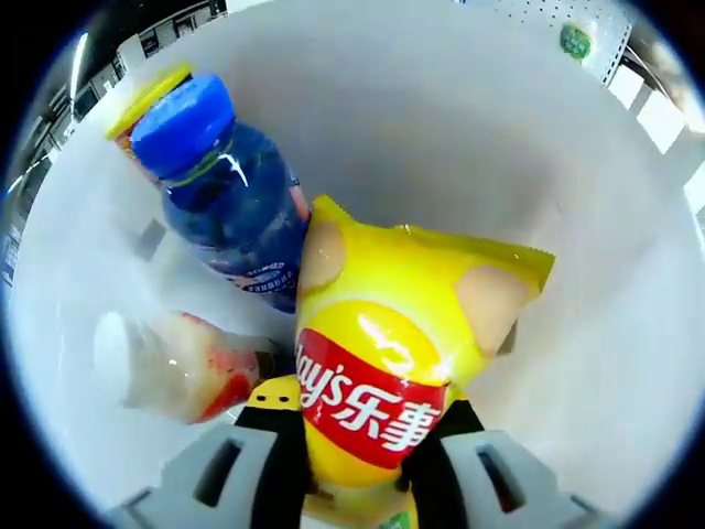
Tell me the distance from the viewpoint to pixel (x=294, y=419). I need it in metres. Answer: It's 0.064 metres away.
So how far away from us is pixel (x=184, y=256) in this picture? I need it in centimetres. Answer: I'd say 23.9 centimetres.
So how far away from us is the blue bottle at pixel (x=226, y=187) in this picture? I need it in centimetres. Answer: It's 6.9 centimetres away.
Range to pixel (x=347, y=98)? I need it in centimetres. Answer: Looks like 11.2 centimetres.
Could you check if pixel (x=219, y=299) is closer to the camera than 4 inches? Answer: Nope
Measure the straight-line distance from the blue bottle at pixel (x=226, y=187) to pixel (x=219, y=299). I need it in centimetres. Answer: I'd say 20.3 centimetres.
